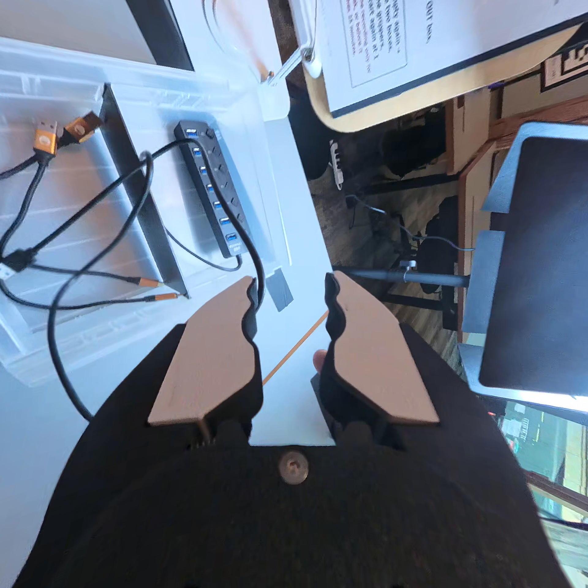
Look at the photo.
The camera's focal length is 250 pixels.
Tell me if the surface at (309,561) is nearer to the camera than 8.4 centimeters. -> yes
Work out whether the surface at (393,491) or the surface at (528,448) is the more distant one. -> the surface at (528,448)
Distance of the surface at (478,351) from the lens, in cm? -> around 35.4 centimeters
